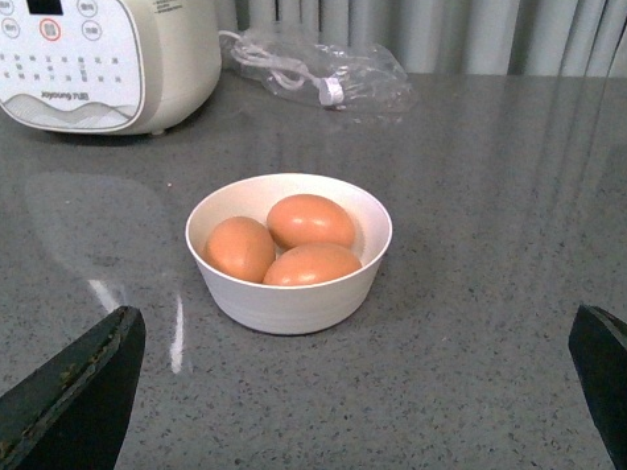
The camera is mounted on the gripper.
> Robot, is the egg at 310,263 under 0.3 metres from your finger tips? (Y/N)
Y
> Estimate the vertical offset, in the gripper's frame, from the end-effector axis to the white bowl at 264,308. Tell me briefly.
Go 11.0 centimetres down.
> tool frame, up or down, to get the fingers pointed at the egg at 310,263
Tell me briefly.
You'd move down.
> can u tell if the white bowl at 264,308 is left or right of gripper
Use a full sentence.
With respect to the fingers, the white bowl at 264,308 is located on the left.
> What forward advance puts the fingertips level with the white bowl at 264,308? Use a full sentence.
The approach depth from the fingertips to the white bowl at 264,308 is about 12.9 centimetres.
